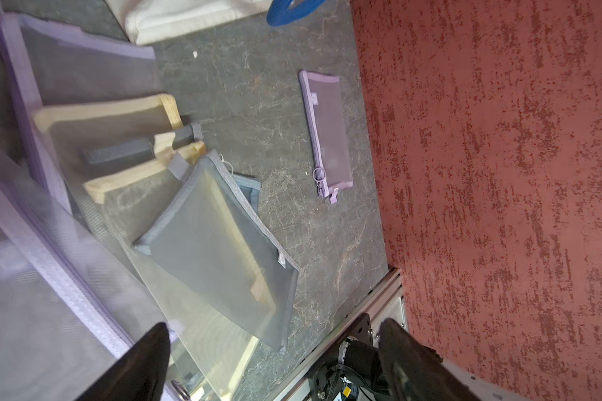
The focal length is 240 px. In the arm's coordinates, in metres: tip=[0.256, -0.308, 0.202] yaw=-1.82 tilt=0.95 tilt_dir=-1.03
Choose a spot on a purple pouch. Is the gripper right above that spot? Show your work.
Purple pouch: at (321, 90)
Where the gripper would land: (146, 280)
Error right in the picture ≈ 0.287 m
Error up in the picture ≈ 0.293 m
Picture right, in the arm's axes = (cos(yaw), sin(yaw)) = (cos(-1.82), sin(-1.82)) = (-0.247, -0.969)
Picture up, in the arm's axes = (-sin(yaw), cos(yaw)) = (0.969, -0.247)
Move = error right × picture right + error up × picture up = 0.287 × (-0.247, -0.969) + 0.293 × (0.969, -0.247) = (0.213, -0.350) m
New position = tip + move = (0.256, -0.308) + (0.213, -0.350) = (0.469, -0.658) m
Length of the move = √(0.213² + (-0.350)²) = 0.410 m
Lined up (within 0.02 m)? 0.410 ≥ 0.02, so no
